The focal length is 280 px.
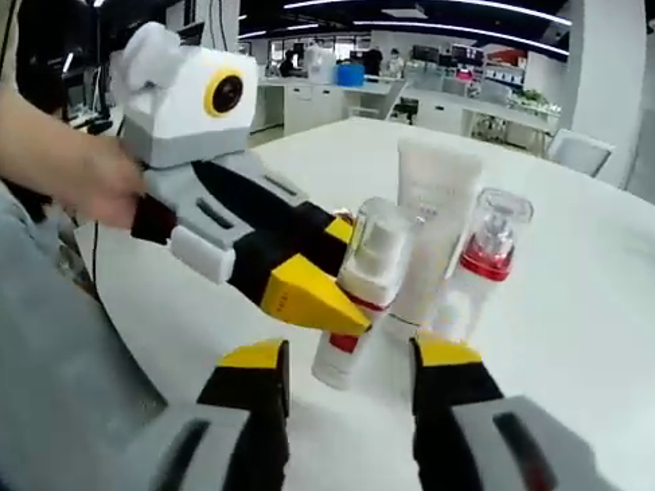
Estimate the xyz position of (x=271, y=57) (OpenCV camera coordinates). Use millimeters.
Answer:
(-1290, -3929, 4938)

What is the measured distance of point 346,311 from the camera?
0.392 feet

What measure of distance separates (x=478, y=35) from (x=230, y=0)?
4.703m

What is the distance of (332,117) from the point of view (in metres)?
2.600

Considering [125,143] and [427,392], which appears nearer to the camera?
[427,392]

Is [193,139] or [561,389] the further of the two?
[561,389]

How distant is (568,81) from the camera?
1593mm

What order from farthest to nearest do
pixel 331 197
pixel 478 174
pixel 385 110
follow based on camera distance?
1. pixel 385 110
2. pixel 331 197
3. pixel 478 174

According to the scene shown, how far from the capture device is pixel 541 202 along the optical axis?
1.697 ft

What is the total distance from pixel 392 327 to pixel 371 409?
0.277 feet

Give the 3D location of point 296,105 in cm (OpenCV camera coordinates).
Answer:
(-35.6, -149.2, 276.5)

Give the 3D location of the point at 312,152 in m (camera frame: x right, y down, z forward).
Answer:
(-0.042, -0.250, 0.736)

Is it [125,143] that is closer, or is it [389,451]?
[125,143]

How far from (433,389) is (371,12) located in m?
6.238

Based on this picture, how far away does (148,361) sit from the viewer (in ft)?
0.753

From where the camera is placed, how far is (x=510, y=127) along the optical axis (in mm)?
3460

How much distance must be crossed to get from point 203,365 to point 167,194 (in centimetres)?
18.6

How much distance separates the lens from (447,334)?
0.517ft

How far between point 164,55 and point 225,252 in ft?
0.345

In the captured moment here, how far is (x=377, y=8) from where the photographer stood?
3.914 metres

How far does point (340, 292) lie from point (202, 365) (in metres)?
0.195

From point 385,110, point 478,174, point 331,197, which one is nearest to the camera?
point 478,174

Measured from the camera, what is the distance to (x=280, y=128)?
3.747 m
